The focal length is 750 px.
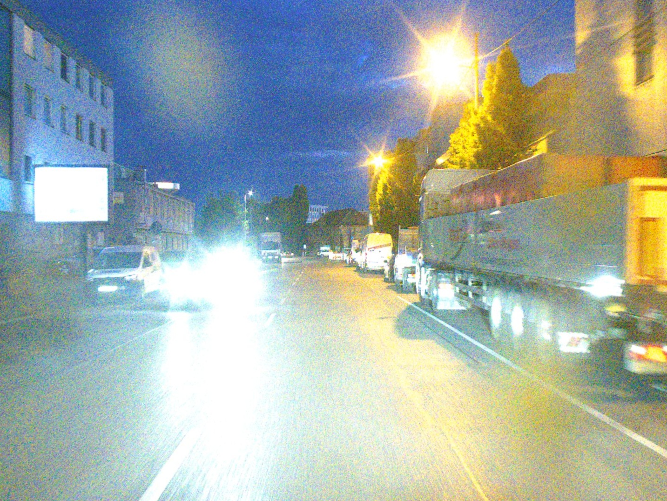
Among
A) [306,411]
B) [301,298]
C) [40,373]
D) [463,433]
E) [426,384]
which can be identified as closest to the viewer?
[463,433]

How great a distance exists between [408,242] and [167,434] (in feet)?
83.7

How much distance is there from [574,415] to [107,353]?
700cm

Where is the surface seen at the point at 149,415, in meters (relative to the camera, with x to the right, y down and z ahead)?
(-1.69, 1.45, 6.94)

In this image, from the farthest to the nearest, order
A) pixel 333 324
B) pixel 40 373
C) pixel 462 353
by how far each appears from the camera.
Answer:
pixel 333 324, pixel 462 353, pixel 40 373

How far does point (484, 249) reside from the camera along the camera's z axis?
13.5 m

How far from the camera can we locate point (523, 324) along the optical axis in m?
11.5

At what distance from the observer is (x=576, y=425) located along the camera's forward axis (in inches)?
270

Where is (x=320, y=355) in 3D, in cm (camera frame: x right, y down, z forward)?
(-19, 145, 1086)

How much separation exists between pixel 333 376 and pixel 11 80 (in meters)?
33.2

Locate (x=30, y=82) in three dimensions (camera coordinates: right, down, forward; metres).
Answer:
(-15.65, -8.22, 38.86)

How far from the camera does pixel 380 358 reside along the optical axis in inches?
421

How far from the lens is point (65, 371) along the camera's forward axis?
975cm

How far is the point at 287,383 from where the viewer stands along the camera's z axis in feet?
28.4

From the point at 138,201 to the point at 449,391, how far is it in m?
57.1

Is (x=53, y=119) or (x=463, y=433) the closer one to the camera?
(x=463, y=433)

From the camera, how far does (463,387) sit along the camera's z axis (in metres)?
8.51

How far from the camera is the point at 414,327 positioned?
584 inches

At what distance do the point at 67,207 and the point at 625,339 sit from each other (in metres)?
30.8

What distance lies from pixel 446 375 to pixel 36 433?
16.3 feet

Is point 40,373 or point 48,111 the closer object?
point 40,373

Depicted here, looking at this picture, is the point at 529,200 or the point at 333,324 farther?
the point at 333,324

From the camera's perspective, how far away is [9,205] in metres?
36.3
